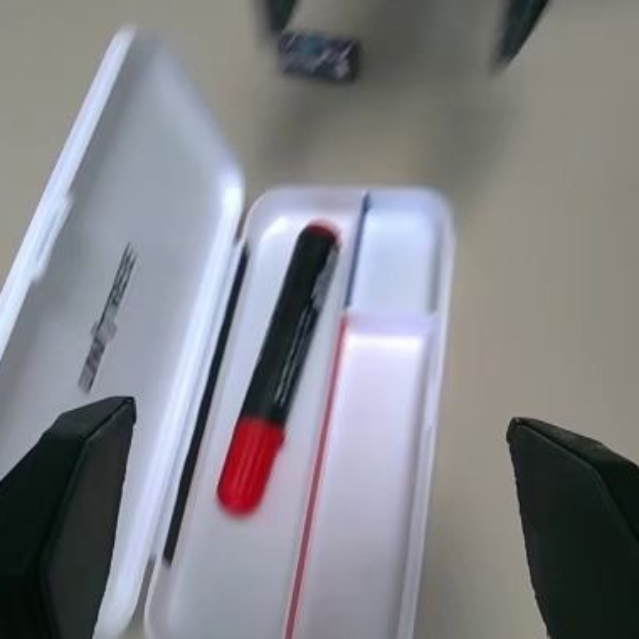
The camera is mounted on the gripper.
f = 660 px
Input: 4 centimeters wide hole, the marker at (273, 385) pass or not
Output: yes
